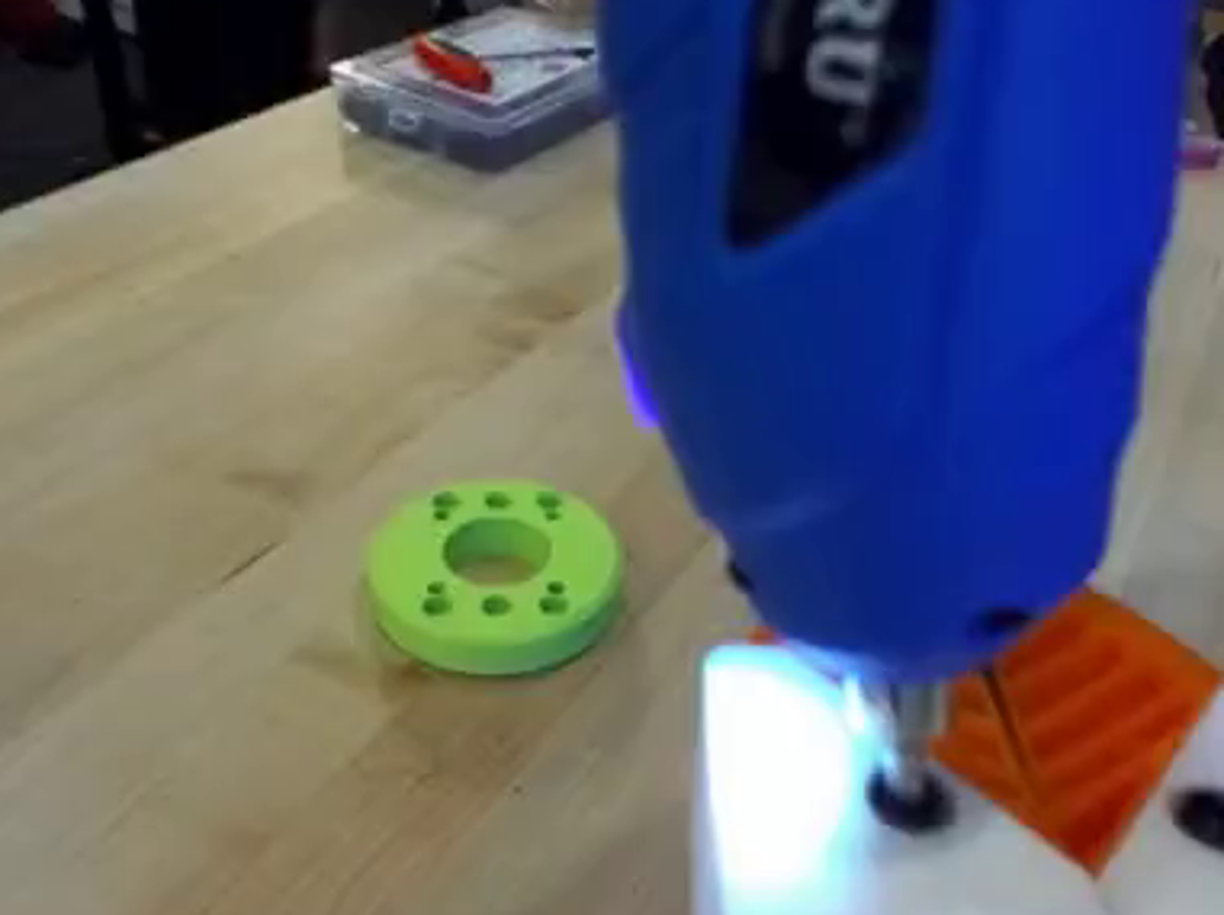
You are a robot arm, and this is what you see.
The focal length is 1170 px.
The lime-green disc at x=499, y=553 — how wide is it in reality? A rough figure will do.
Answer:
approximately 9 centimetres
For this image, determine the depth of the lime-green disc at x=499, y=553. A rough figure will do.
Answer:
approximately 43 centimetres
